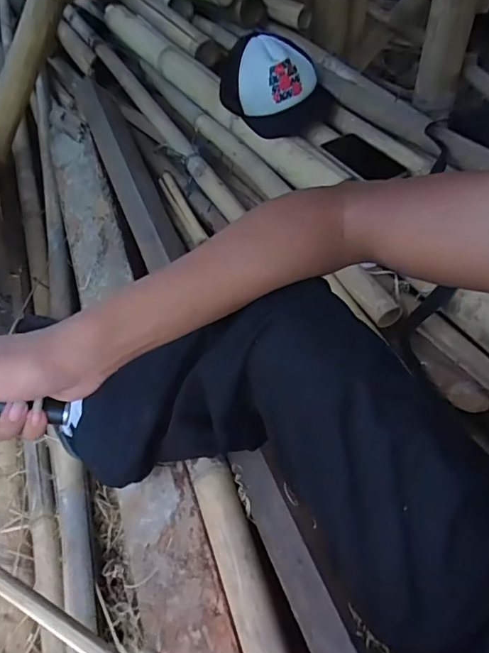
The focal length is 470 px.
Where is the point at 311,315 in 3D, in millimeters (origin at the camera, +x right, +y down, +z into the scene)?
(51, -8, 364)

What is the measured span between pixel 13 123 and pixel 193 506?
3.124ft

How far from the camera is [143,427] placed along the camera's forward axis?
493 mm

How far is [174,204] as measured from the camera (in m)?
1.034

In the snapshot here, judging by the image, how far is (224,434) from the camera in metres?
0.420

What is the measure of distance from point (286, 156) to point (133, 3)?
0.948 metres

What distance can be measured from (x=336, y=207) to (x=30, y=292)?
2.416 ft

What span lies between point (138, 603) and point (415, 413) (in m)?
0.445

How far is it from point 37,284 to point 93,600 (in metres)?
0.586

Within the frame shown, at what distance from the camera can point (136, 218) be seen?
88.8 centimetres

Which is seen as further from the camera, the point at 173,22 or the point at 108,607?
the point at 173,22

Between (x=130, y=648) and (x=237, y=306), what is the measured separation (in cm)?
48.5

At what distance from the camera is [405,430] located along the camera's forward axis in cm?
35.6

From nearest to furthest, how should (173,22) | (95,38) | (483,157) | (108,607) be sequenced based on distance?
(108,607)
(483,157)
(173,22)
(95,38)

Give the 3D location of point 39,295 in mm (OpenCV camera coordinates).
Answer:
(-397, -59, 907)

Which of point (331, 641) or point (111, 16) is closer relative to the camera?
point (331, 641)

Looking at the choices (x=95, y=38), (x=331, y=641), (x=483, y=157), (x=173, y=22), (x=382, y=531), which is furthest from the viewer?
(x=95, y=38)

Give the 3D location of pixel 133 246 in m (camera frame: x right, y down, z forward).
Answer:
(-0.204, -0.146, 0.865)

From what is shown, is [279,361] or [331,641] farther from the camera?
[331,641]

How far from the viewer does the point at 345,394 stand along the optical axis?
0.349m

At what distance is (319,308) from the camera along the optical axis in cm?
37.0

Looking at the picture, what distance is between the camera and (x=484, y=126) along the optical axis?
722 millimetres

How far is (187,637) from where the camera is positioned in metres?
0.542
